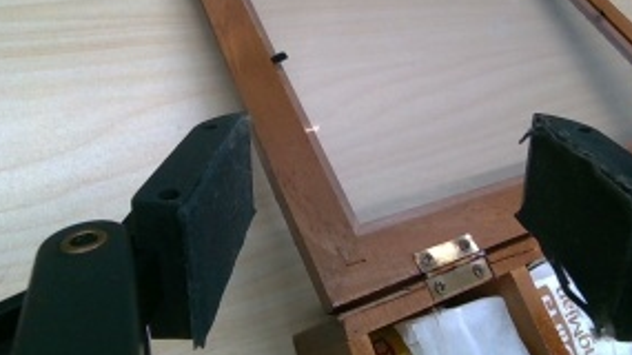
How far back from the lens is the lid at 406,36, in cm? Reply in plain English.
Measured from the camera, the lid at 406,36 is 27.1cm away.
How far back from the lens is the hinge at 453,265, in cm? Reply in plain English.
Measured from the camera, the hinge at 453,265 is 15.4cm away.
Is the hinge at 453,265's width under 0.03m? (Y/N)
Y
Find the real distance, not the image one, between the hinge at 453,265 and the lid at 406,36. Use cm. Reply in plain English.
Going straight from the hinge at 453,265 to the lid at 406,36 covers 15.1cm.
